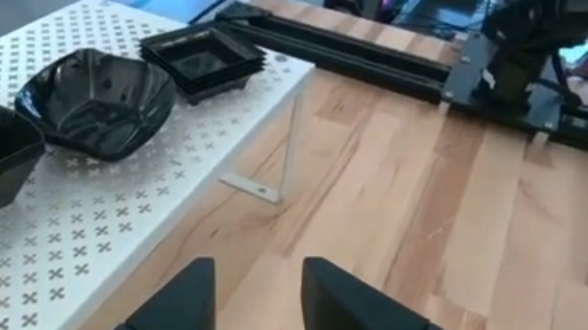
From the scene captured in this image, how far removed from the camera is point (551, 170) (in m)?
0.585

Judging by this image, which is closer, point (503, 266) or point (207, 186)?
point (207, 186)

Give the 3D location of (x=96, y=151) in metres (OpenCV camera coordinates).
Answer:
(-0.097, -0.007, 0.244)

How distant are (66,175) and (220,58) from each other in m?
0.135

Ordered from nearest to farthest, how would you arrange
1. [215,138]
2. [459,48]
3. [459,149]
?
[215,138] < [459,149] < [459,48]

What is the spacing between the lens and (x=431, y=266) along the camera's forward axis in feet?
1.468

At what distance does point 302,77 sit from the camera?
1.259 ft

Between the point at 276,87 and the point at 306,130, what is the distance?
8.41 inches

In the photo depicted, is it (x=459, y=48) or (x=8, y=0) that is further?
(x=8, y=0)

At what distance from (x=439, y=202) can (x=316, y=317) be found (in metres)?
0.441

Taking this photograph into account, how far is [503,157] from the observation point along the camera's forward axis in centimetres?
59.1

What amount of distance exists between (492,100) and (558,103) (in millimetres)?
76

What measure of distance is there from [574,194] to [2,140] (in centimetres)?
52.7

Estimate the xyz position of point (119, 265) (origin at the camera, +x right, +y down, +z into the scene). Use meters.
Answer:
(-0.079, 0.045, 0.225)

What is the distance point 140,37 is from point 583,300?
0.412m

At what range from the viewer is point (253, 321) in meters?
0.374

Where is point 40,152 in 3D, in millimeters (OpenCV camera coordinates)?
(-116, -6, 225)

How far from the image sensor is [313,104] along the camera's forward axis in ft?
2.035

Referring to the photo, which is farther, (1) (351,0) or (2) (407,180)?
(1) (351,0)

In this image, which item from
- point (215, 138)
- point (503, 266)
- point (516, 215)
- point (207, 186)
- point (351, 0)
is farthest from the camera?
point (351, 0)

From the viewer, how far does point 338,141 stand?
1.874ft

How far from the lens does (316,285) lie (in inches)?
3.73

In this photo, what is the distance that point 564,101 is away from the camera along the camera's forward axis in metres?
0.645
